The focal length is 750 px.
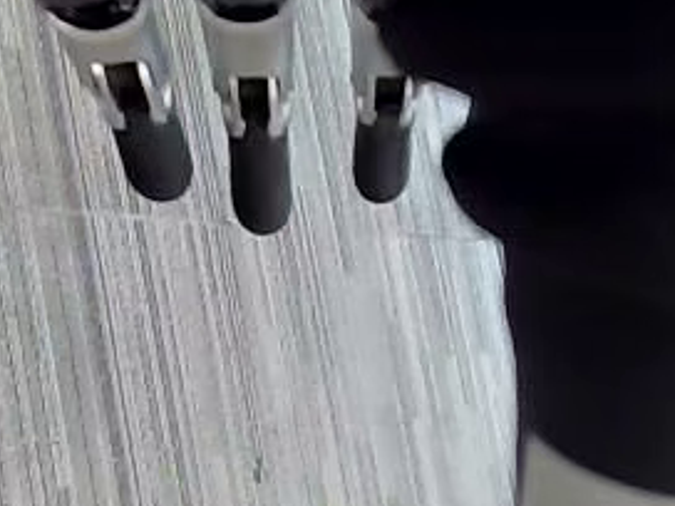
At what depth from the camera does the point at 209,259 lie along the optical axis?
844 millimetres

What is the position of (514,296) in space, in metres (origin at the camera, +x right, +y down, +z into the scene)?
(0.015, 0.004, 0.064)

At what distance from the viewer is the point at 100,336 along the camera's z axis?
0.715 meters

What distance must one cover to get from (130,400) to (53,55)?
1.116ft

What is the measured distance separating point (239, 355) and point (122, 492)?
209 mm

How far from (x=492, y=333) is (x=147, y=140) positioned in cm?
120.9

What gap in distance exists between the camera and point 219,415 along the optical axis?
2.649 feet

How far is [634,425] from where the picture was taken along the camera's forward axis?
0.058 m

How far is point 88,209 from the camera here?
2.413 ft

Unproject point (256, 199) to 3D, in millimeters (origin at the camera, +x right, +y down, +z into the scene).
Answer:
(-19, -13, 183)

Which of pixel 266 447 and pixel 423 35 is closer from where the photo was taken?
pixel 423 35

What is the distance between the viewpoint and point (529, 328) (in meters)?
0.064

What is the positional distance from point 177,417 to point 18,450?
17.2 centimetres

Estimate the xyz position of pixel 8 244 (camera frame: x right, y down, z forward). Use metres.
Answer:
(-0.289, -0.006, 0.666)

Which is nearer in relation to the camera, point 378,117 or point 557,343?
point 557,343

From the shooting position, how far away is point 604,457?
0.061 m

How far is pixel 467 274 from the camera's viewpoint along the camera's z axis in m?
1.289

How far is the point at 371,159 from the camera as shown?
6.83 inches

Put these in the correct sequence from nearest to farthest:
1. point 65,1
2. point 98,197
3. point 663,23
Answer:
point 663,23 → point 65,1 → point 98,197

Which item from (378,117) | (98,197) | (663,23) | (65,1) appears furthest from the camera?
(98,197)

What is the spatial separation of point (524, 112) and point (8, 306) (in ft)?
2.193

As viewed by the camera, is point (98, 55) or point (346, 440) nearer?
point (98, 55)
